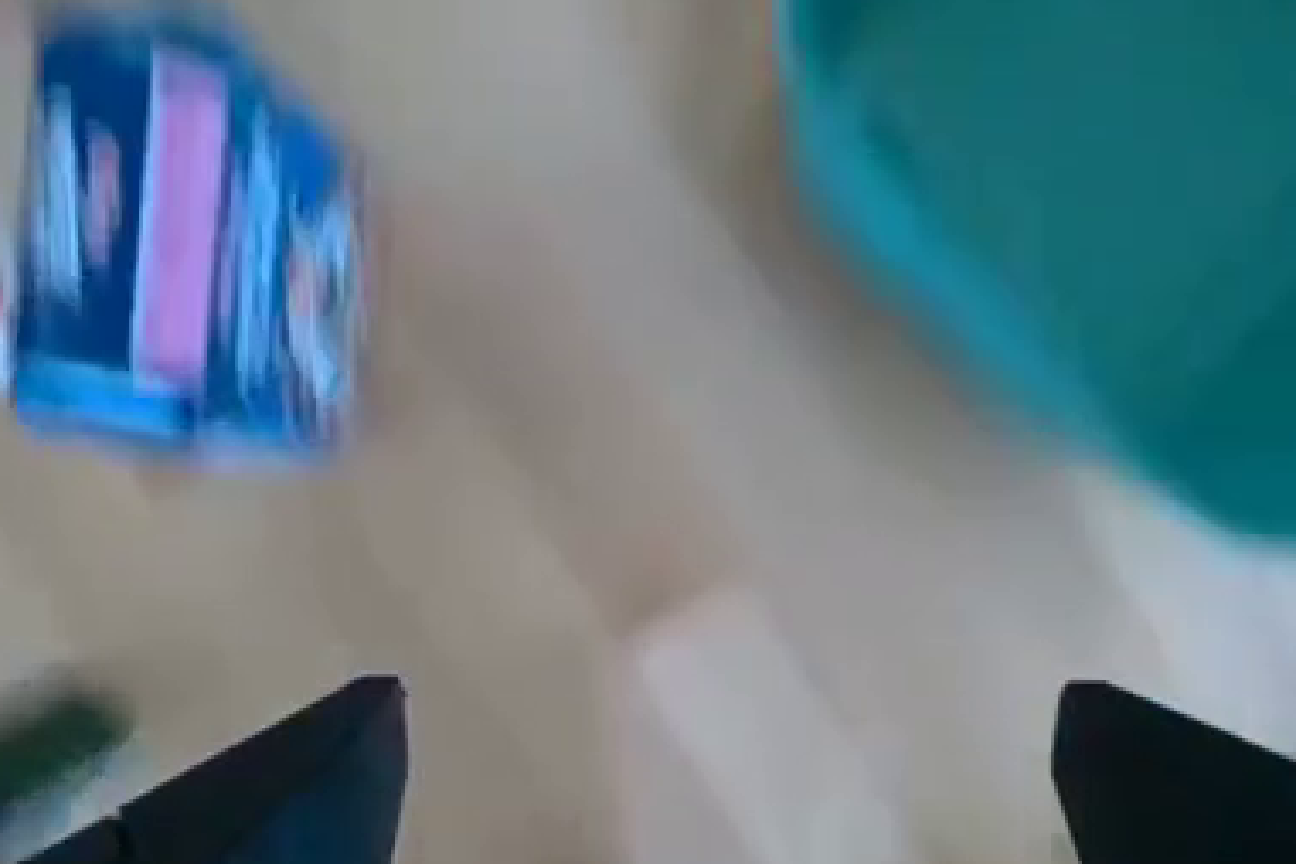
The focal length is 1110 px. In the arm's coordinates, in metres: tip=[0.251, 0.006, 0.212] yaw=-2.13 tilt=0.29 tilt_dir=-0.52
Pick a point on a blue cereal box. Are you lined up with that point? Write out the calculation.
Blue cereal box: at (185, 328)
Going straight down, the gripper lands at: (685, 555)
Error right in the picture: about -0.095 m
Error up in the picture: about 0.052 m
Picture right, in the arm's axes = (cos(yaw), sin(yaw)) = (cos(-2.13), sin(-2.13)) = (-0.531, -0.848)
Picture up, in the arm's axes = (-sin(yaw), cos(yaw)) = (0.848, -0.531)
Move = error right * picture right + error up * picture up = -0.095 * (-0.531, -0.848) + 0.052 * (0.848, -0.531) = (0.095, 0.053) m
Target = tip + move = (0.251, 0.006) + (0.095, 0.053) = (0.346, 0.059) m
Length of the move = sqrt(0.095^2 + 0.053^2) = 0.109 m
Lined up (within 0.02 m)? 0.109 >= 0.02, so no
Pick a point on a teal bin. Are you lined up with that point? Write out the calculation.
Teal bin: at (1290, 226)
Going straight down, the gripper lands at: (685, 555)
Error right in the picture: about 0.178 m
Error up in the picture: about 0.097 m
Picture right, in the arm's axes = (cos(yaw), sin(yaw)) = (cos(-2.13), sin(-2.13)) = (-0.531, -0.848)
Picture up, in the arm's axes = (-sin(yaw), cos(yaw)) = (0.848, -0.531)
Move = error right * picture right + error up * picture up = 0.178 * (-0.531, -0.848) + 0.097 * (0.848, -0.531) = (-0.012, -0.202) m
Target = tip + move = (0.251, 0.006) + (-0.012, -0.202) = (0.239, -0.196) m
Length of the move = sqrt((-0.012)^2 + (-0.202)^2) = 0.202 m
Lined up (within 0.02 m)? 0.202 >= 0.02, so no
